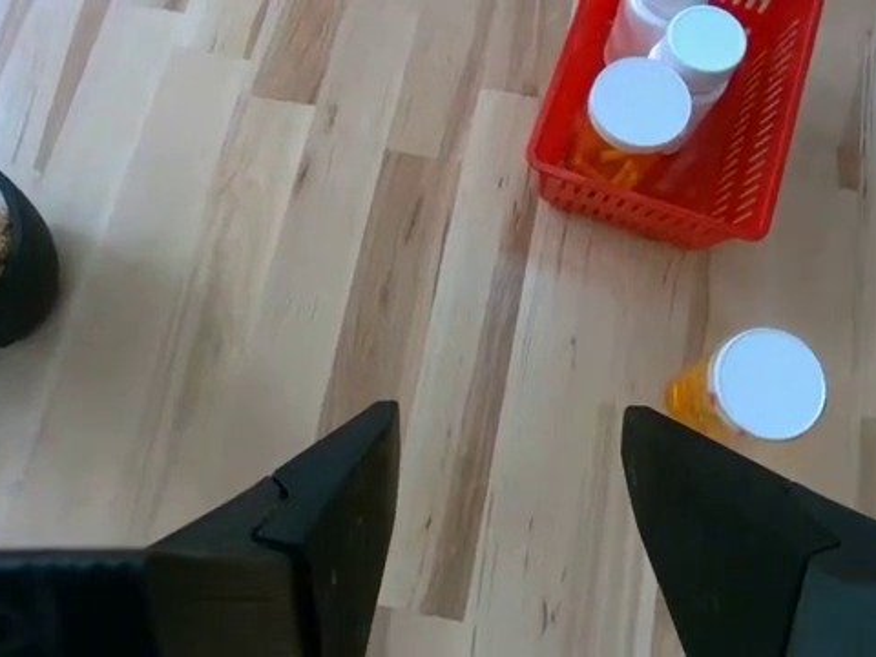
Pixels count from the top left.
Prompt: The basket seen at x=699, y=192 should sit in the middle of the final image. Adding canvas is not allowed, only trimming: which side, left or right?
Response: left

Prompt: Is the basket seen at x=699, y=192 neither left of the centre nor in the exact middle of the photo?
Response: yes

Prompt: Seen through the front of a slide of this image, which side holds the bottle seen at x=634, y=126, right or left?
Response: right

